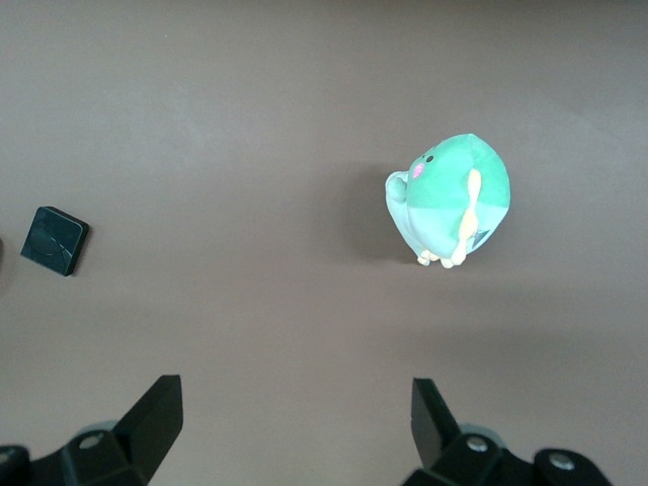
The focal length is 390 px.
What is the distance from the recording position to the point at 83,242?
0.58 metres

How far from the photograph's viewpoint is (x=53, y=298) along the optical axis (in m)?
0.59

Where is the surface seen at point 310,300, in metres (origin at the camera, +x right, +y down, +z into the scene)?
(-0.024, 0.081, 0.575)

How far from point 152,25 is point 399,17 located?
1.109 feet

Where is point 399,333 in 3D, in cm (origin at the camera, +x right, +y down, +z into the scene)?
(10.7, 13.1, 57.6)

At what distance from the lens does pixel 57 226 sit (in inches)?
22.05

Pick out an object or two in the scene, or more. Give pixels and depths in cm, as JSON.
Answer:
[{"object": "phone", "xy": [55, 240], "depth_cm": 56.3}]

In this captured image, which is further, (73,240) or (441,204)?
(73,240)

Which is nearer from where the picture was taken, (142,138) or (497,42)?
(497,42)

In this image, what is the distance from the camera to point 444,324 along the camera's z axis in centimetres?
57.1

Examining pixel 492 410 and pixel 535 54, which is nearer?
pixel 535 54

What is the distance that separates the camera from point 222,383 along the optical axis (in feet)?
1.96

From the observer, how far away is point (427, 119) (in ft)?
1.76

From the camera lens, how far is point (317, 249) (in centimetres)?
56.6

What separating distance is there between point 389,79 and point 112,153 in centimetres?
40.5

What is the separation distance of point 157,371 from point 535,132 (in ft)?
2.13

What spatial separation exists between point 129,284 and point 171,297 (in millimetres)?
67

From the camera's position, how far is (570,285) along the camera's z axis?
557mm
